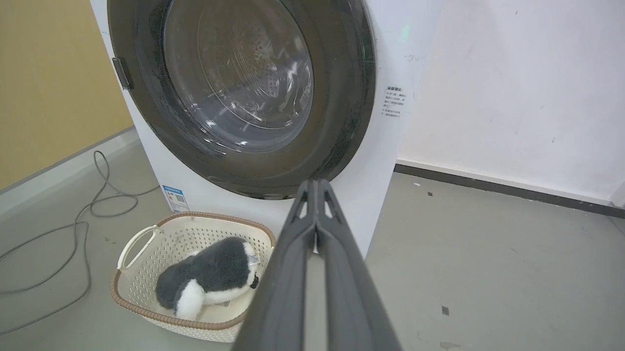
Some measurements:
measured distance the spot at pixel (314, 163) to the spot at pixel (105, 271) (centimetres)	65.8
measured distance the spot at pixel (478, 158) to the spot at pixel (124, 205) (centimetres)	130.4
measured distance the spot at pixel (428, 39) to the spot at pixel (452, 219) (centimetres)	70.9
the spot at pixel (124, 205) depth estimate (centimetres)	82.2
